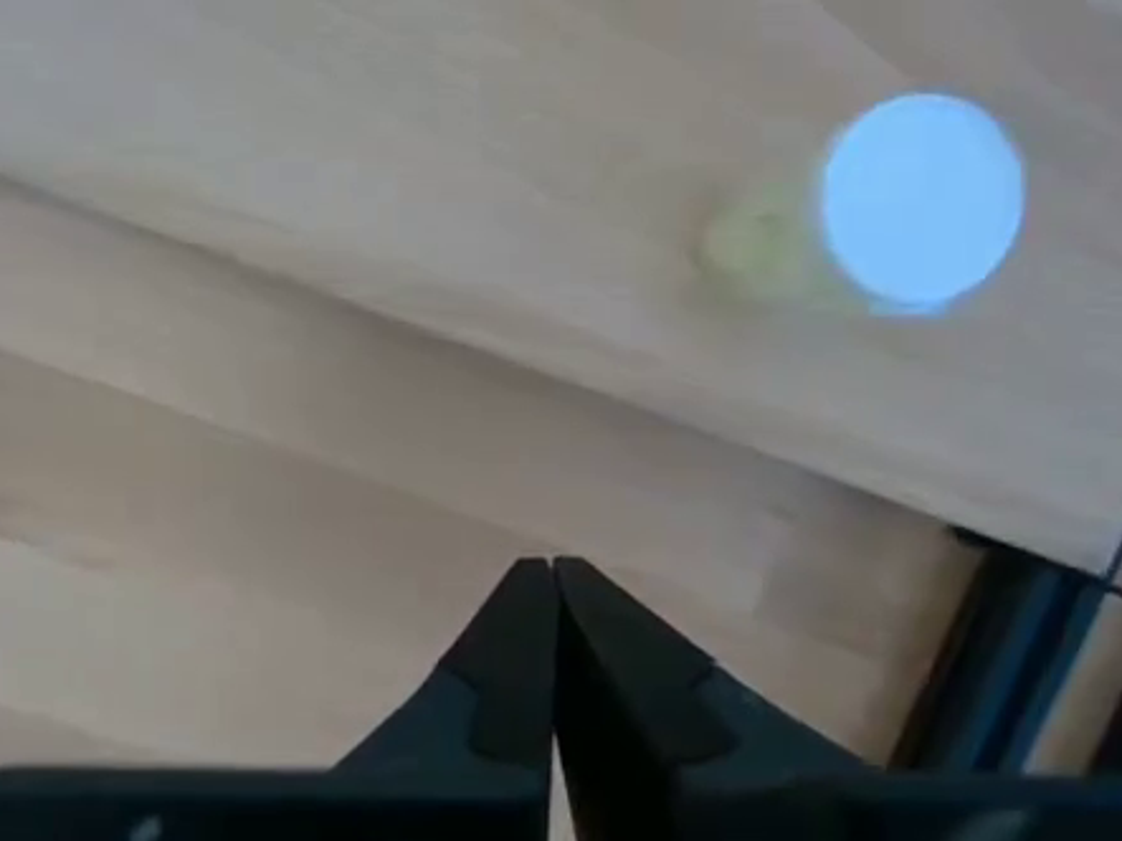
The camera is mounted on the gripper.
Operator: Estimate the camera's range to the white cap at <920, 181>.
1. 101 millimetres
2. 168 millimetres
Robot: 1
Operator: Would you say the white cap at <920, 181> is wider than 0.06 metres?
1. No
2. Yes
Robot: 1
